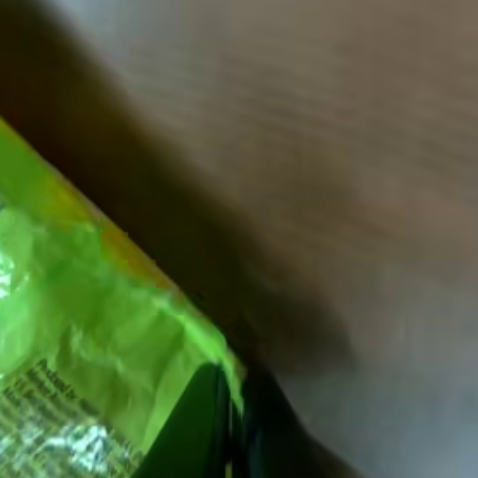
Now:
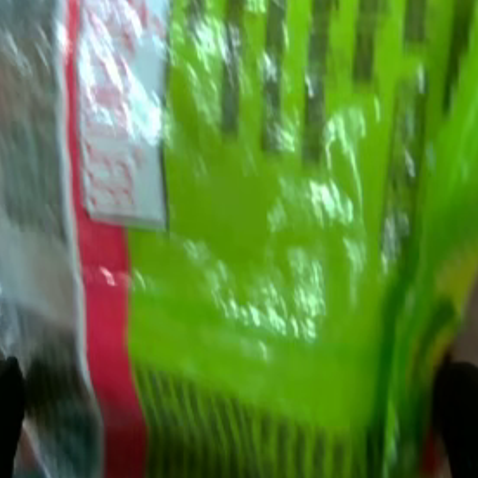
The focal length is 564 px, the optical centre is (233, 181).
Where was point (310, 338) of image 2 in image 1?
out of view
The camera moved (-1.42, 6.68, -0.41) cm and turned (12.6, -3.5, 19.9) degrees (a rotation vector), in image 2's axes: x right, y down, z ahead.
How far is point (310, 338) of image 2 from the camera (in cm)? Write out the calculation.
Same point in image 1: out of view, so can't triangulate
Estimated depth ~ 8.2 cm
